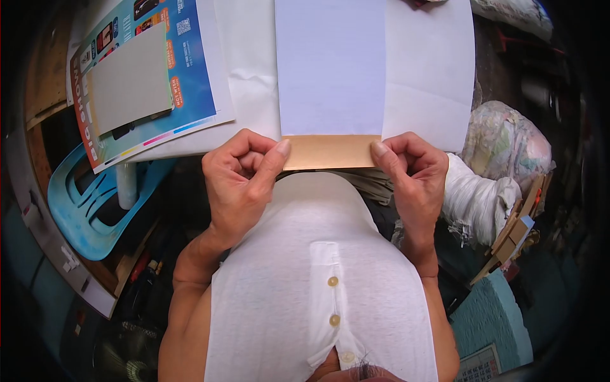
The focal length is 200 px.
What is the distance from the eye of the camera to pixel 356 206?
0.36 metres

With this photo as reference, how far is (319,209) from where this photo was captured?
0.31m

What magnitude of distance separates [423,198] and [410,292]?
115mm

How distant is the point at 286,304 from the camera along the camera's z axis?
0.17 m

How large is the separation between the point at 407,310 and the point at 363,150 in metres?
0.19

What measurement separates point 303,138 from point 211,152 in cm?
9.2

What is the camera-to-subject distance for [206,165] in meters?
0.17

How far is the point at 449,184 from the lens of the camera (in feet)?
3.27

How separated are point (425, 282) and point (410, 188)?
9.44 inches

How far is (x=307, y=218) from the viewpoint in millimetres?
288

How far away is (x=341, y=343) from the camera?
13.0 centimetres

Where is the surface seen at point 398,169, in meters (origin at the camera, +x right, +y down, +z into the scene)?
(0.101, -0.016, 0.177)

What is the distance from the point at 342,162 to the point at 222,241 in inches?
6.22

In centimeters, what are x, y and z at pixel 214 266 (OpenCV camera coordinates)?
(-12.4, 12.1, 25.4)

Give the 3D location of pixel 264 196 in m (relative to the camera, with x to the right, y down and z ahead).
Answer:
(-0.031, 0.010, 0.176)

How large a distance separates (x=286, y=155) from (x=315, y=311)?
6.09 inches

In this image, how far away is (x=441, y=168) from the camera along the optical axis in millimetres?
161

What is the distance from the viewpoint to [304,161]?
0.651ft
